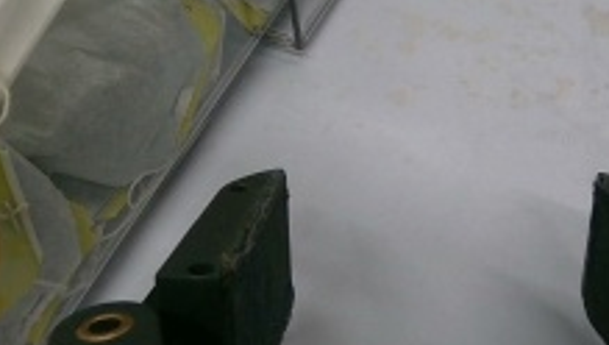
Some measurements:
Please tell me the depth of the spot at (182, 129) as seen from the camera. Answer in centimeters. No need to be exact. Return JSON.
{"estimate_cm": 13}
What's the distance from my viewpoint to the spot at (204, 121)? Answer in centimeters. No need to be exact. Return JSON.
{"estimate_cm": 13}
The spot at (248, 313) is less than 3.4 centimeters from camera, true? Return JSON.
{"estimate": false}
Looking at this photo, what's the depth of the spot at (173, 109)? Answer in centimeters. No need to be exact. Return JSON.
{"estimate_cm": 12}
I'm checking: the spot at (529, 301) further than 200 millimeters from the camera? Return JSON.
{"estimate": false}
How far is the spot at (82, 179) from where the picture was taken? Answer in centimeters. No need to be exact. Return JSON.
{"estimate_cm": 11}
